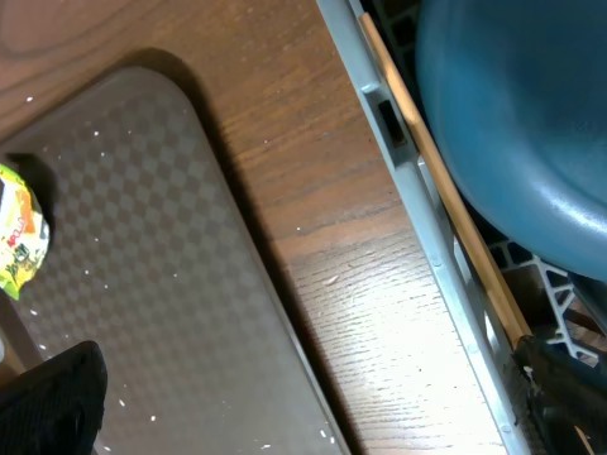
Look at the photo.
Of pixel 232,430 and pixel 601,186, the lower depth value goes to pixel 601,186.
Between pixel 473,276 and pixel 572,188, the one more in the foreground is pixel 572,188.
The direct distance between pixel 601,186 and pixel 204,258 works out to 9.8in.
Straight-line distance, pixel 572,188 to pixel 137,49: 10.8in.
